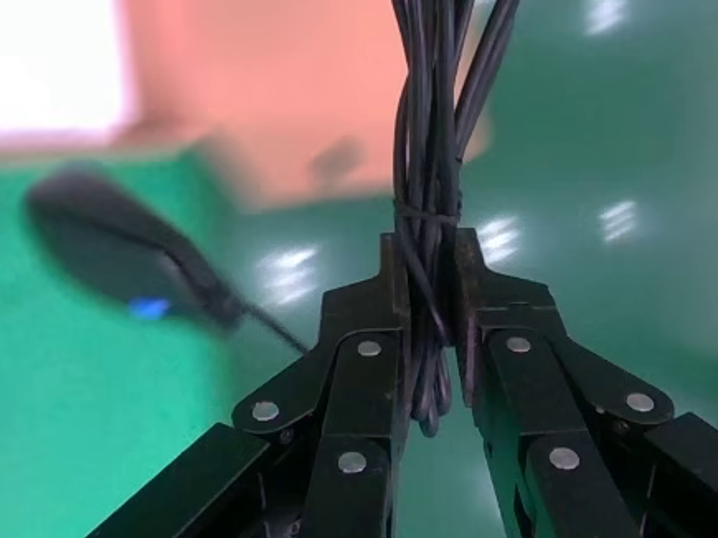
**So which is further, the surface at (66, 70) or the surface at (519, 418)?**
The surface at (66, 70), it's more distant.

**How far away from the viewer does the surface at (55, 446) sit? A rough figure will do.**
Depth: 0.42 meters.

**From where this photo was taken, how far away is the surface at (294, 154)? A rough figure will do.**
Roughly 0.46 meters from the viewpoint.

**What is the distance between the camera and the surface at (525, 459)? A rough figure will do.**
It's roughly 0.09 meters from the lens.

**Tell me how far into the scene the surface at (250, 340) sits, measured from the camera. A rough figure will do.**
Approximately 0.51 meters.

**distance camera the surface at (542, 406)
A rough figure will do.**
Roughly 0.10 meters.

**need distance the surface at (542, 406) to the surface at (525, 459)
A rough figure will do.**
Roughly 0.01 meters in a straight line.

